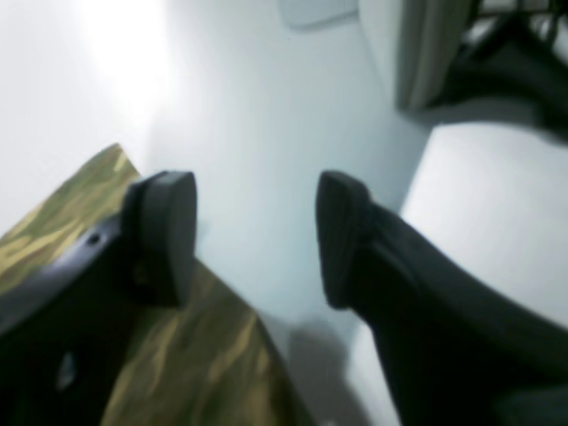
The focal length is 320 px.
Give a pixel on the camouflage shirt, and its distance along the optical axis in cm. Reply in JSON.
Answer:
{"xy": [51, 236], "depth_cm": 21.3}

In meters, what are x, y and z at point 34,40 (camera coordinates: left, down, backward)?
(0.325, -0.225, -0.390)

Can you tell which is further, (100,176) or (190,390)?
(100,176)

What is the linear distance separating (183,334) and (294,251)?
75 millimetres

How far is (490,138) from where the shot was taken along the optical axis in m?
0.197

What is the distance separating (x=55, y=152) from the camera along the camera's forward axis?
275mm

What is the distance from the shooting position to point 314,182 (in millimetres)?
207

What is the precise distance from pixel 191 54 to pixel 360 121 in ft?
0.592

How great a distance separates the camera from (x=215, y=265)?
0.635ft

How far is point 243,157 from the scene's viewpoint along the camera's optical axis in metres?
0.228

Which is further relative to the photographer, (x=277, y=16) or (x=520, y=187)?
(x=277, y=16)

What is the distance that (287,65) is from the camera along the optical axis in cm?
26.3

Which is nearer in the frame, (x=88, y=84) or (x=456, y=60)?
(x=456, y=60)

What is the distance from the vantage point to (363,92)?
0.764 ft

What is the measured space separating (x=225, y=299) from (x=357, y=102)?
158mm

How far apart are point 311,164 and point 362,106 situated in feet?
0.184

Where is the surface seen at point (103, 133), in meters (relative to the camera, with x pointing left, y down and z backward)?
(0.160, -0.071, -0.273)

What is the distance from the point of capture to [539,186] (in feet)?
0.586
